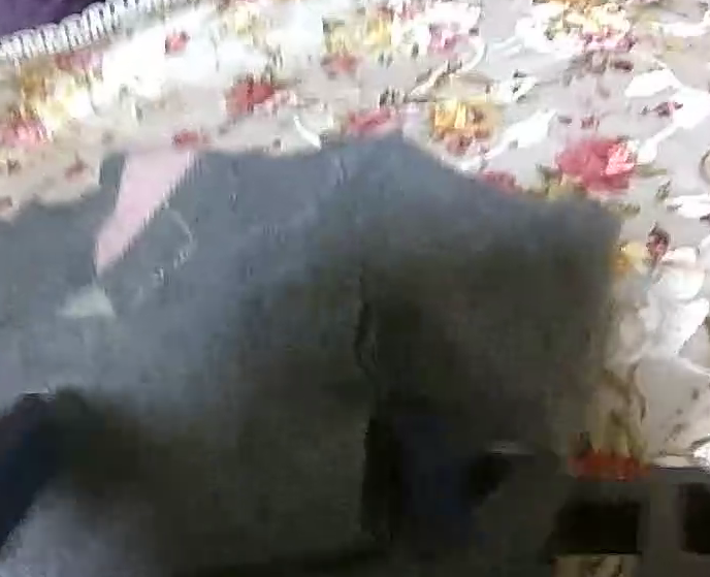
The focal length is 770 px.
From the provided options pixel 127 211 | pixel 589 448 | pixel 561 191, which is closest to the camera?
pixel 589 448

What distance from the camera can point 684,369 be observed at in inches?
6.42

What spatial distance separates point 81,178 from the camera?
0.293 metres

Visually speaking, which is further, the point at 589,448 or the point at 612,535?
the point at 589,448

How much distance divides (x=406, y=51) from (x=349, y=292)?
0.487ft

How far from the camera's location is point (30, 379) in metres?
0.197

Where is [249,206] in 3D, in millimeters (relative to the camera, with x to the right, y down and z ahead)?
(-32, -25, 230)

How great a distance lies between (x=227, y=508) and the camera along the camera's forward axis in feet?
0.491

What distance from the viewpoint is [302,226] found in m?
0.213

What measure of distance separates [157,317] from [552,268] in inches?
4.09

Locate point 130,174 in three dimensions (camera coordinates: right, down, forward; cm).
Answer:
(-7.8, -4.0, 25.8)

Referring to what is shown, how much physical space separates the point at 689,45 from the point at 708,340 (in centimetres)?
13.5

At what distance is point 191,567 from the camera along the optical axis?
5.37 inches

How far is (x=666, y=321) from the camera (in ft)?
0.570

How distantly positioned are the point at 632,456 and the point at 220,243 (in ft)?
0.426

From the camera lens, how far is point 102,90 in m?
0.333

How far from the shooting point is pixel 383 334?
17.6 cm

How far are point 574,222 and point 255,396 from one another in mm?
91

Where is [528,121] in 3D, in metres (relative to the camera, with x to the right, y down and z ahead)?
(0.058, -0.053, 0.242)

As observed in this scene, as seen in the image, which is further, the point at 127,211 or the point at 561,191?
the point at 127,211

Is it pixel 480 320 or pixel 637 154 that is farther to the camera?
pixel 637 154

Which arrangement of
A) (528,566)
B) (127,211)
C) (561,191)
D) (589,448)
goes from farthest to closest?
(127,211) → (561,191) → (589,448) → (528,566)

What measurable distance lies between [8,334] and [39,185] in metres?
0.105
